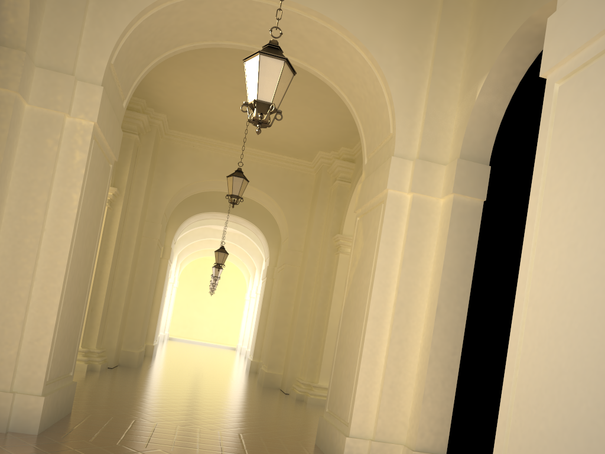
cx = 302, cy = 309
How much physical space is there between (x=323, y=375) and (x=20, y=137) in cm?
881

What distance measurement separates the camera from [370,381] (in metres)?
6.48

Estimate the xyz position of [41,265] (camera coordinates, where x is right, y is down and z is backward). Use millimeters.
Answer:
(-2921, -491, -5795)

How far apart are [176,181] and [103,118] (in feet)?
27.6

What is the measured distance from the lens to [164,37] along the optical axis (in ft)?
22.7

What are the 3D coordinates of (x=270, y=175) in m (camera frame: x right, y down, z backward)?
(-0.93, -3.85, -14.92)

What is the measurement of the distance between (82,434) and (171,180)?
9.82 meters

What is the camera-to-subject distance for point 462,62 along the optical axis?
672 cm

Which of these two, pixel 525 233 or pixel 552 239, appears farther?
pixel 525 233

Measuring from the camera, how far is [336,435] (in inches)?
267

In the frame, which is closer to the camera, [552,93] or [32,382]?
[552,93]

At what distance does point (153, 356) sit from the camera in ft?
62.4

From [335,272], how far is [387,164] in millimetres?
6506

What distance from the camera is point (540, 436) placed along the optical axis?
9.77 feet

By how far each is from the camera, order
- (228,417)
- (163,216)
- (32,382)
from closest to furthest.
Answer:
(32,382), (228,417), (163,216)

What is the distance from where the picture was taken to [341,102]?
36.0 feet

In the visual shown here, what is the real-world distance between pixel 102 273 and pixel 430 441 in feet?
29.9

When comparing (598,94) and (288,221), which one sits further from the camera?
(288,221)

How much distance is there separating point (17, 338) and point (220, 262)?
1186cm

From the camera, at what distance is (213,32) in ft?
23.7

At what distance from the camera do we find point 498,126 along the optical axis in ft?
20.8

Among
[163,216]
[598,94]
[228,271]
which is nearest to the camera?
[598,94]

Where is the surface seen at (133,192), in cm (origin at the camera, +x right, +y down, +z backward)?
(-433, -300, -1323)
